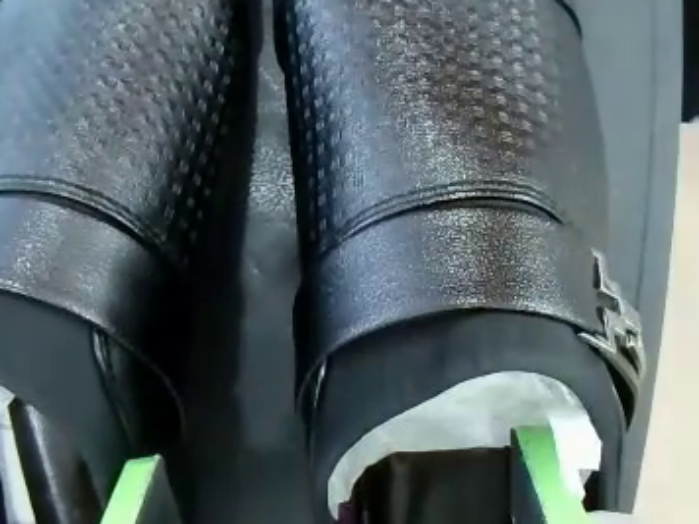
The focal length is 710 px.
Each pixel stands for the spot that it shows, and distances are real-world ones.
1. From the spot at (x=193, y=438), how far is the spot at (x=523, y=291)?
As the crow flies, the spot at (x=193, y=438) to the spot at (x=523, y=291) is 141 millimetres.
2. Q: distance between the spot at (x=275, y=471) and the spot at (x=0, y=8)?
The 3D distance between the spot at (x=275, y=471) and the spot at (x=0, y=8) comes to 167 millimetres.
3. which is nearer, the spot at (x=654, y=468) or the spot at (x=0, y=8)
Looking at the spot at (x=654, y=468) and the spot at (x=0, y=8), the camera sits closer to the spot at (x=0, y=8).
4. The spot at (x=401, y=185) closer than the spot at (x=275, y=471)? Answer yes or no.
yes
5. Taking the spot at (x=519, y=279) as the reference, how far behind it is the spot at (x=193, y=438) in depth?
The depth offset of the spot at (x=193, y=438) relative to the spot at (x=519, y=279) is 99 millimetres.
